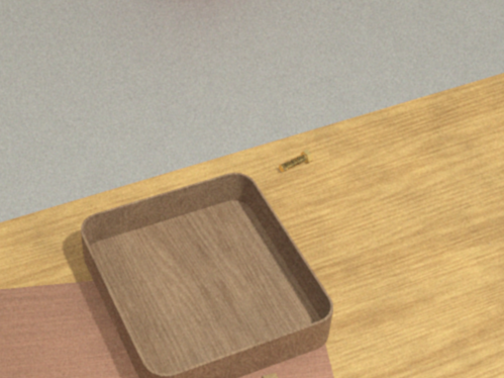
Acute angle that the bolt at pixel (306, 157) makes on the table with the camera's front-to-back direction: 53 degrees
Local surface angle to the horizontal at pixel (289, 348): 90 degrees
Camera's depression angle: 46 degrees
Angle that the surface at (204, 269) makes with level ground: 0 degrees
